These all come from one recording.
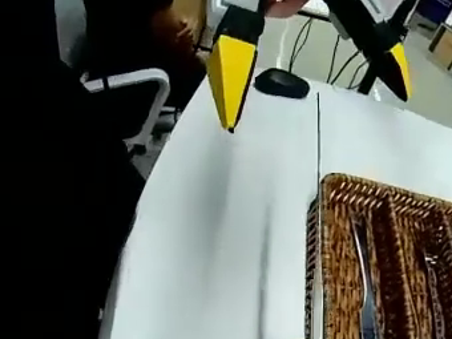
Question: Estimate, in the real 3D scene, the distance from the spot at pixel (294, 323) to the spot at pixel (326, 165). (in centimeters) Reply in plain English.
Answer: I get 22.6 cm.

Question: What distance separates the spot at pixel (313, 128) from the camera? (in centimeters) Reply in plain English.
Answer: The spot at pixel (313, 128) sits about 43.4 cm away.

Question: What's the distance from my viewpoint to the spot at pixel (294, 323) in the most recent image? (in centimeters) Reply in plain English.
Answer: I'd say 22.7 cm.

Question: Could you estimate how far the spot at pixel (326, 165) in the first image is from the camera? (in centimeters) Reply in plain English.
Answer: Somewhere near 37.5 cm.

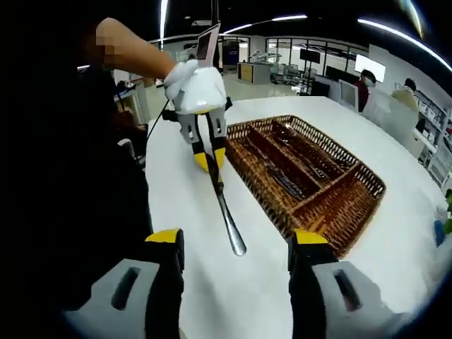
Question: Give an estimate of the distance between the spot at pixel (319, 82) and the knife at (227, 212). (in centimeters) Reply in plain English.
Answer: roughly 496.5 cm

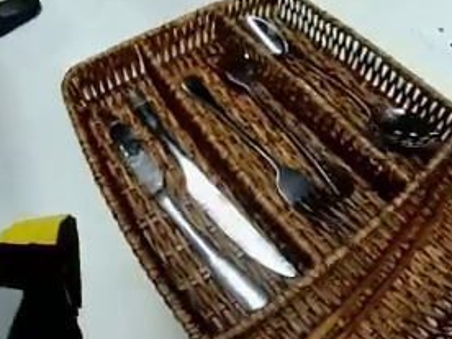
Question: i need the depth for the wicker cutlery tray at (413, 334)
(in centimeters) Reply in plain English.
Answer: The depth is 19.6 cm.

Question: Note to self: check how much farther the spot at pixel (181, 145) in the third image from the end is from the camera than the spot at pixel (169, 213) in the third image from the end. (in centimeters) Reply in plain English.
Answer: The gap is 7.6 cm.

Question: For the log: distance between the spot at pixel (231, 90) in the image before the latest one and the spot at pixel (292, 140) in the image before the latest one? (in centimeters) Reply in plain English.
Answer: 414.6 cm or so.

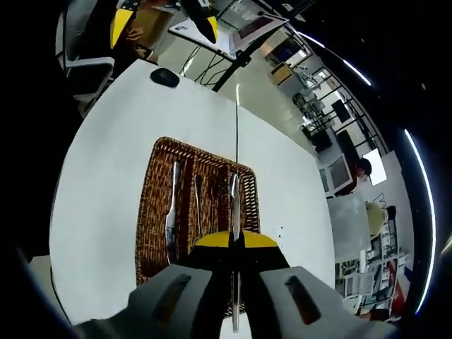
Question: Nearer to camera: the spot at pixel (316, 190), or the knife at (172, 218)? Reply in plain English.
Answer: The knife at (172, 218) is nearer the lens.

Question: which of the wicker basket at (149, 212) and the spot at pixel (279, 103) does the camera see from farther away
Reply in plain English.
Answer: It would be the spot at pixel (279, 103).

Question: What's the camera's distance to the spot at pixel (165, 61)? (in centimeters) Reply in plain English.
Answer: Looks like 163.1 cm.

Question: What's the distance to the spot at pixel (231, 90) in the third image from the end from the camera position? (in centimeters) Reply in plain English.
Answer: 394.2 cm or so.

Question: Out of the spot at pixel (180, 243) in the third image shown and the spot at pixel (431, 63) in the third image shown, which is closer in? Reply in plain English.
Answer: The spot at pixel (180, 243) in the third image shown, it seems.

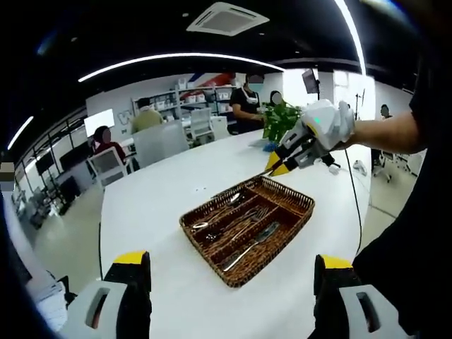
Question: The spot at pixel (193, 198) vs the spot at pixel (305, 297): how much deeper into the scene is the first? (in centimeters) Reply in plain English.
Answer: 34.6 cm, approximately.

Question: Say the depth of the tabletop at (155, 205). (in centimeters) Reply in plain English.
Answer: 54.8 cm, roughly.

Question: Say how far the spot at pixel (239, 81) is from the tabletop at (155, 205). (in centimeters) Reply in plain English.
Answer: They're about 623.9 cm apart.

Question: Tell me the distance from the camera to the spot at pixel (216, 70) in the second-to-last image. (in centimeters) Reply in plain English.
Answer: 234.5 cm.

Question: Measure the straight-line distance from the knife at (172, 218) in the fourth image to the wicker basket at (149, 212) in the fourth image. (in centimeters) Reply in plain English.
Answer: approx 4.4 cm

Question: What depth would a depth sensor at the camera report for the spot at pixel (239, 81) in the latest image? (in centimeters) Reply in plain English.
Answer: The spot at pixel (239, 81) in the latest image sits about 506.1 cm away.

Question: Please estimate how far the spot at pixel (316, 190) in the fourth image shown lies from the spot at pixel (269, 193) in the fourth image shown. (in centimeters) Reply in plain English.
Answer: approx 45.7 cm

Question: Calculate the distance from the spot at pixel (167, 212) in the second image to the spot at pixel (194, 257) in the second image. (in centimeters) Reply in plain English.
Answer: roughly 9.7 cm

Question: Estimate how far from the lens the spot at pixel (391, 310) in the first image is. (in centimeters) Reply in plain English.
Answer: Around 21.0 cm.

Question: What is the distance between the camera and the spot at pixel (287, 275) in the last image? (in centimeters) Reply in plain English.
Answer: 28.3 cm, roughly.

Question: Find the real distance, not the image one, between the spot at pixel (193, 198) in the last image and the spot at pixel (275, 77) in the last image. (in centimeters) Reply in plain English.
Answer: The distance is about 643.4 cm.

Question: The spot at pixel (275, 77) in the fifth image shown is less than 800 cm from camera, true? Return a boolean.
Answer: True

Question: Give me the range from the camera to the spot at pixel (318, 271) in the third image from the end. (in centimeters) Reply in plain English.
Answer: It's roughly 19.0 cm from the lens.

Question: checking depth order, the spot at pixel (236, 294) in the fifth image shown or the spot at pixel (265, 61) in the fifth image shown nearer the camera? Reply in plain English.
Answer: That's the spot at pixel (236, 294) in the fifth image shown.

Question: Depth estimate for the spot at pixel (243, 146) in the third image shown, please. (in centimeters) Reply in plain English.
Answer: 28.9 cm from the camera.

